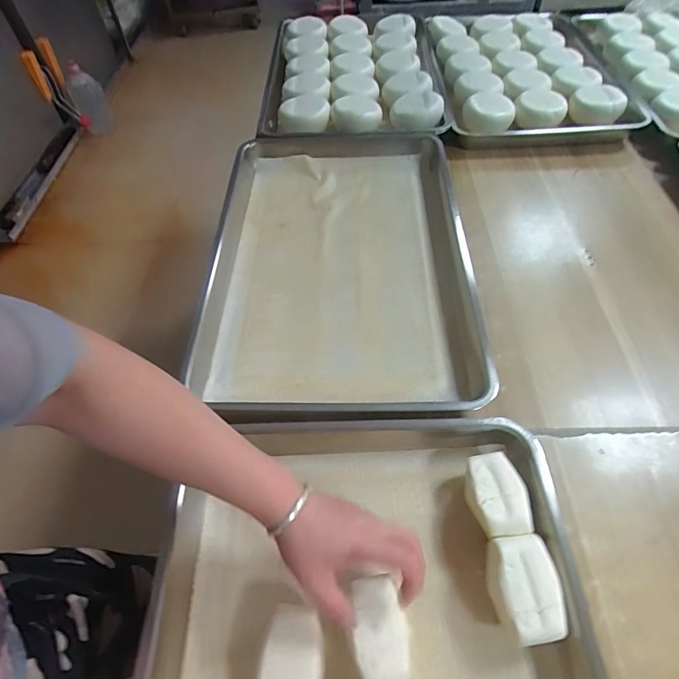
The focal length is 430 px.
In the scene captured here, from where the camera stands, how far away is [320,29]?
3.465 feet

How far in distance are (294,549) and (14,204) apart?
2407 mm

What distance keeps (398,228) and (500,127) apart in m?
0.37

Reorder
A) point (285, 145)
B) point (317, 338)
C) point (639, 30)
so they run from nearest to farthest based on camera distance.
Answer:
point (317, 338), point (285, 145), point (639, 30)

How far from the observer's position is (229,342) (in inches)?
24.60

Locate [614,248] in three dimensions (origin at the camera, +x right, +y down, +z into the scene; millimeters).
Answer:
(489, -162, 774)

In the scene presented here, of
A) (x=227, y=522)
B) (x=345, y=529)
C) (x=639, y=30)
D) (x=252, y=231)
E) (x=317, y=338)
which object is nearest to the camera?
(x=345, y=529)

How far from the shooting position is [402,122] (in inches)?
35.32

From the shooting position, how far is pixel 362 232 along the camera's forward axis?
75.9 cm

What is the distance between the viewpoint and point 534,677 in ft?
1.28

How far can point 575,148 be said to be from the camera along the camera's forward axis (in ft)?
2.94

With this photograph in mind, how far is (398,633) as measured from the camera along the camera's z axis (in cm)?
37.4

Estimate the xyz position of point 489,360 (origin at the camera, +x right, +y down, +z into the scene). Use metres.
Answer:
(0.191, 0.027, 0.555)

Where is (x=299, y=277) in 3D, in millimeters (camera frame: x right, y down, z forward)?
(-66, -101, 709)

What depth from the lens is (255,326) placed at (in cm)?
64.8

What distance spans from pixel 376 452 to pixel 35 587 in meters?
0.39

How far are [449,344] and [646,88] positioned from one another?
79.8cm

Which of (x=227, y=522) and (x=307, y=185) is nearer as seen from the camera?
(x=227, y=522)

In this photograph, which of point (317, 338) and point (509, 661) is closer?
point (509, 661)

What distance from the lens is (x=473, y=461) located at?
0.47 metres

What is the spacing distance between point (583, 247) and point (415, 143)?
380 millimetres

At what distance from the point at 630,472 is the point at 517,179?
593mm

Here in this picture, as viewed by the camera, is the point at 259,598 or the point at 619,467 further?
the point at 619,467
